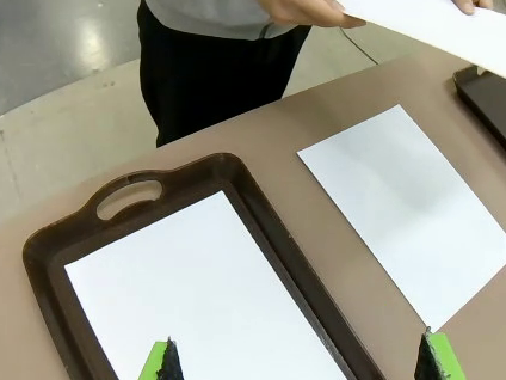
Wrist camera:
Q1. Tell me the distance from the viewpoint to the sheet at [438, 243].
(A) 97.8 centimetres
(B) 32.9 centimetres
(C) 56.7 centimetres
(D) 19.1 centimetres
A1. (C) 56.7 centimetres

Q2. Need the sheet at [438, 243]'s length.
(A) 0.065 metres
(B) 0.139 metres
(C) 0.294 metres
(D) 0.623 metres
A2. (C) 0.294 metres

